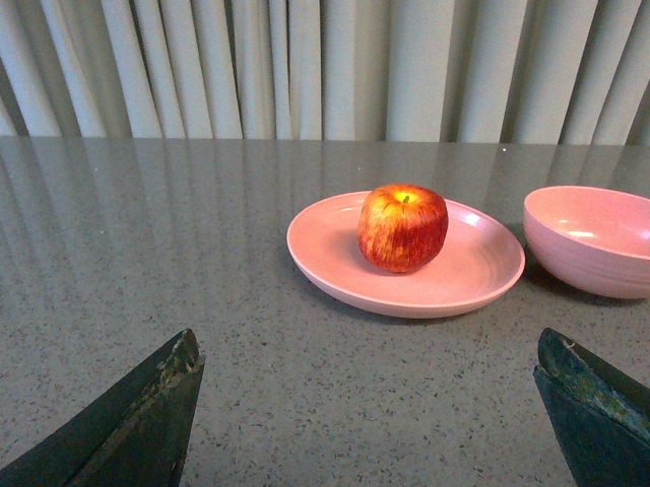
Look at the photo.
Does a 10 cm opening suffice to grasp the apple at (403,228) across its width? Yep
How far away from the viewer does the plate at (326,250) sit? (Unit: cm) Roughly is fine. Roughly 36 cm
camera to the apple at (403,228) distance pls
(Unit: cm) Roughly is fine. Roughly 29 cm
